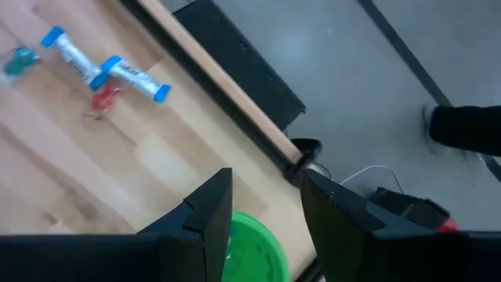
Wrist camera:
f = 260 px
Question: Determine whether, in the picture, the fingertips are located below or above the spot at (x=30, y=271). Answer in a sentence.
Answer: In the picture, the fingertips are above the spot at (x=30, y=271).

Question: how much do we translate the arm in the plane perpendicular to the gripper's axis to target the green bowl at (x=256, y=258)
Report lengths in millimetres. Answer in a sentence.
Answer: In the wrist camera view, aligning the jaws with the green bowl at (x=256, y=258) takes a move of 1 mm left and 210 mm down.

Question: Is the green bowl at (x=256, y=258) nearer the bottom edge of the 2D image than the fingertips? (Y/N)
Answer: Y.

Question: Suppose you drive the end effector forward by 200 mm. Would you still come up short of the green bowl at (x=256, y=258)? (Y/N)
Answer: N

